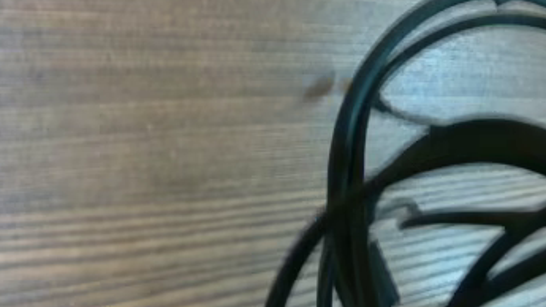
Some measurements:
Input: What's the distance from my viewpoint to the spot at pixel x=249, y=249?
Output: 0.252 meters
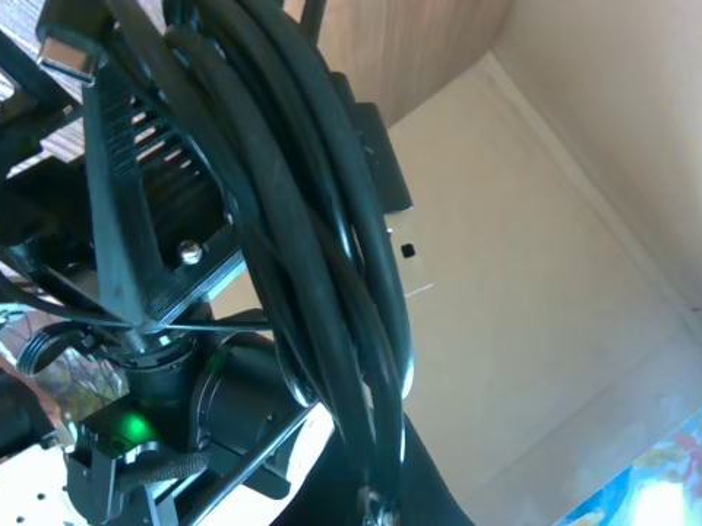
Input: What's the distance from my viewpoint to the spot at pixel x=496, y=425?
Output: 0.891 meters
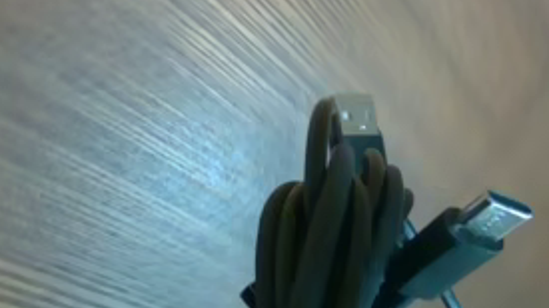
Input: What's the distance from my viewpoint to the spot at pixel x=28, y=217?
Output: 0.235 meters
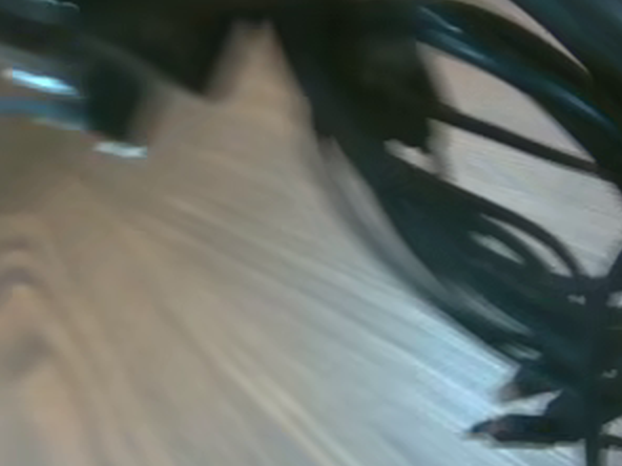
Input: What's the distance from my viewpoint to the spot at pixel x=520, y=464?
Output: 0.262 meters
